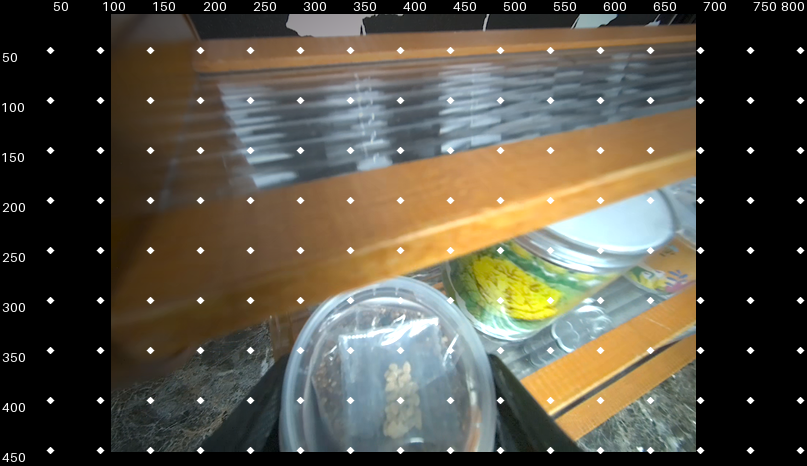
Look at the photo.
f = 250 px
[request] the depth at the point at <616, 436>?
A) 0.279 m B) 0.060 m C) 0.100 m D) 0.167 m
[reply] A
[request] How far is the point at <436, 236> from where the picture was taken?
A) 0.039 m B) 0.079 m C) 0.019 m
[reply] A
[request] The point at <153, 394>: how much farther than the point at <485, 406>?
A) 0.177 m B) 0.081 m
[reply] A
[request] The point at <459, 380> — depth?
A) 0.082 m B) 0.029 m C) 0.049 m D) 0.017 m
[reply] A
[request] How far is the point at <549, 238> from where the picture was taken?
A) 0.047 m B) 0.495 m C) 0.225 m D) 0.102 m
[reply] D
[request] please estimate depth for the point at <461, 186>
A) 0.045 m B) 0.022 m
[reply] A
